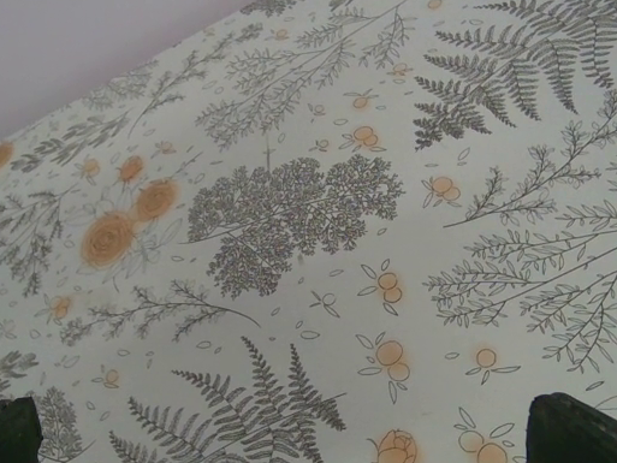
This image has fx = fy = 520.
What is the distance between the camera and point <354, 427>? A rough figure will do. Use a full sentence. Looking through the camera, point <354, 427> is about 9 in away.
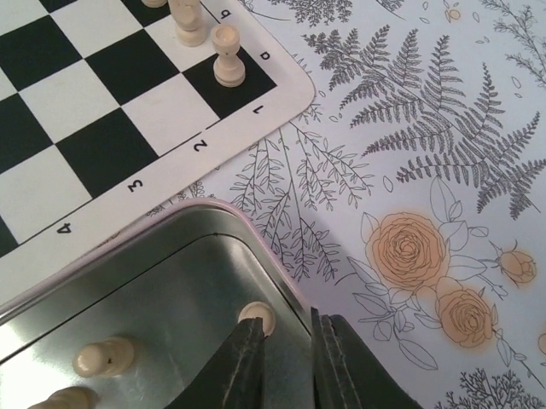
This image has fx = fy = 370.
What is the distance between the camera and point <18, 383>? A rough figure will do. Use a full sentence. Looking through the camera, point <18, 383> is about 6 in away.
